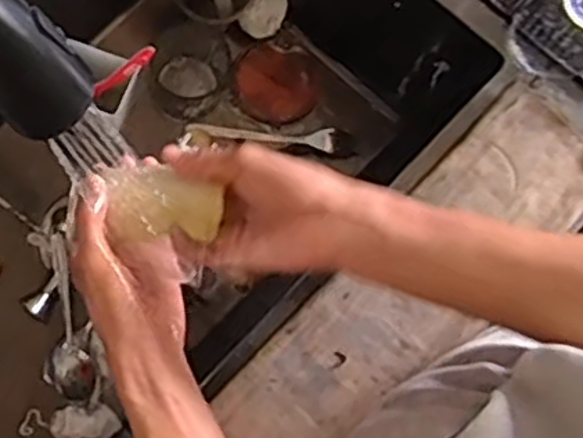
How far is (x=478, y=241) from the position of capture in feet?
1.768

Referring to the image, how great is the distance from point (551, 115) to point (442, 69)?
4.98 inches

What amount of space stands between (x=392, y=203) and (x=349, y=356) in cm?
16.4

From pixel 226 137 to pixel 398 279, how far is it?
39.8cm

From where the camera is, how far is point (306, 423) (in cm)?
65.3

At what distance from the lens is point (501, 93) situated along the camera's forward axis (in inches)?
28.68

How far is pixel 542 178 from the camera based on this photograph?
727 millimetres

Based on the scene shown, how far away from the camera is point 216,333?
3.044ft

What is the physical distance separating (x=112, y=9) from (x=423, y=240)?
613 millimetres

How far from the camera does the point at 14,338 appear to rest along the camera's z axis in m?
0.833

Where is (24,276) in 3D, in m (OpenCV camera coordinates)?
(-0.288, 0.063, 0.845)

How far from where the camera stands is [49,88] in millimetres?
387

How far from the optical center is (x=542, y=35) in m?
0.744

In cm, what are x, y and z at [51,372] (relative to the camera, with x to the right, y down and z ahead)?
(-25.1, 16.0, 83.1)

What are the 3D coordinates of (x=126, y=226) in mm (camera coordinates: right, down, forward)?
(-118, 5, 568)

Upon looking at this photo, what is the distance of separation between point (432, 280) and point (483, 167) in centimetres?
20.1

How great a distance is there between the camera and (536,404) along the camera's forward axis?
0.481m

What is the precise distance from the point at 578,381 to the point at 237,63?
55.3cm
